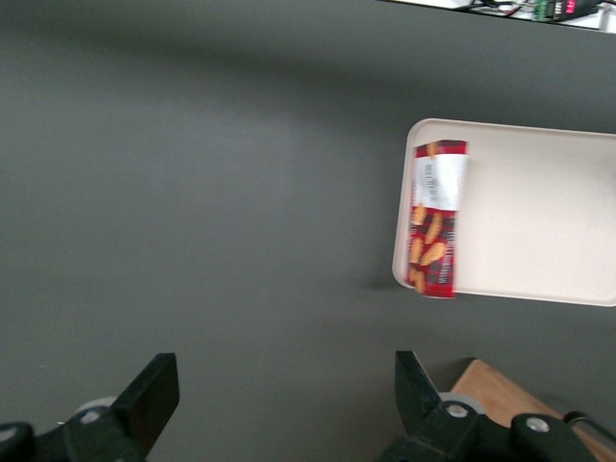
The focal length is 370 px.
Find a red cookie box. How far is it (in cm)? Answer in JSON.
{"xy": [437, 216], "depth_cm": 51.0}
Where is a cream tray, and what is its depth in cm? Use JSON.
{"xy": [538, 221], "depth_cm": 58.3}
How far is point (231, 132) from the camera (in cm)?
58.9
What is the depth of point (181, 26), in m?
0.57
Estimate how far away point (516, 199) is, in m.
0.58
